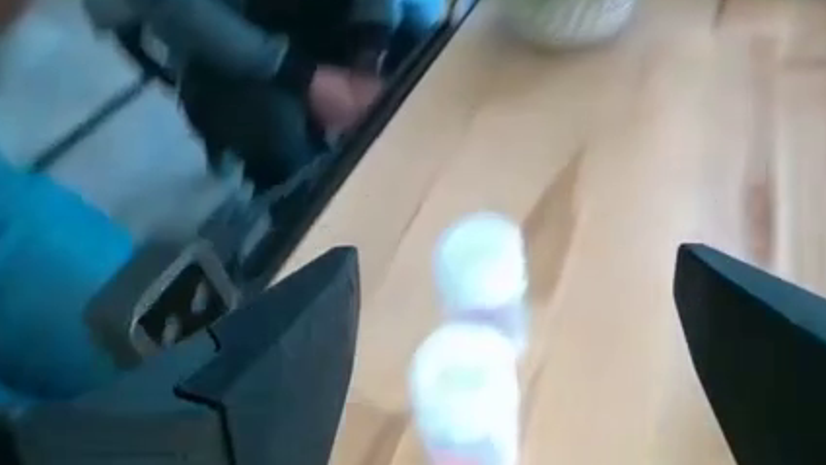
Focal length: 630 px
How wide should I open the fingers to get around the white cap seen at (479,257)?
3.4 cm
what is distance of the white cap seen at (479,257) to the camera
23.2 cm
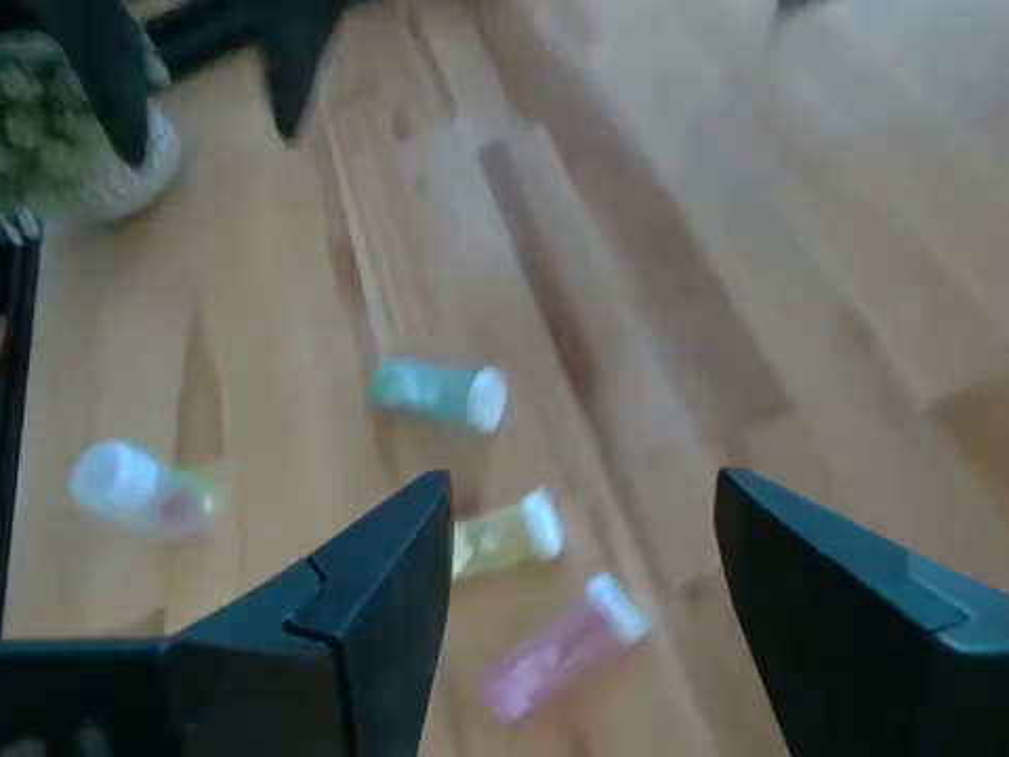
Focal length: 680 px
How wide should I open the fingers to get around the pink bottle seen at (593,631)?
2.3 cm
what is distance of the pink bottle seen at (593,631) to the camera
26.9 cm
